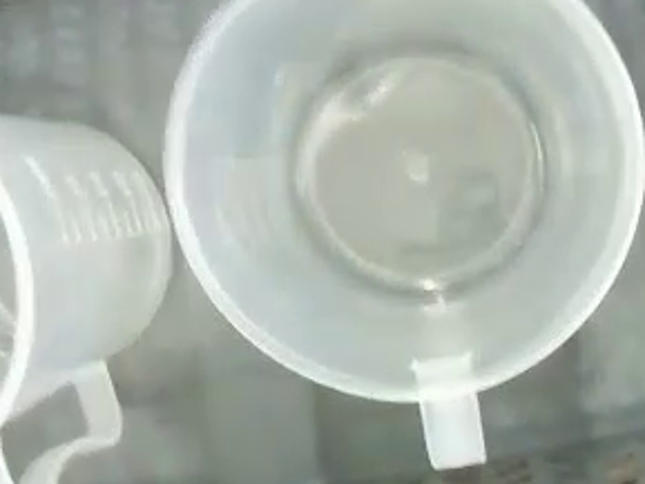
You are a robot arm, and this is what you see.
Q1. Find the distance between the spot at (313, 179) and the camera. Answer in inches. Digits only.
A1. 10.7

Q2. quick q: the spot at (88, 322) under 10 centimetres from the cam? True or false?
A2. False

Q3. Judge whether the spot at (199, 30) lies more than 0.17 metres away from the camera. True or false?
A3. True

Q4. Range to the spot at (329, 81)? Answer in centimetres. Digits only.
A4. 26.8

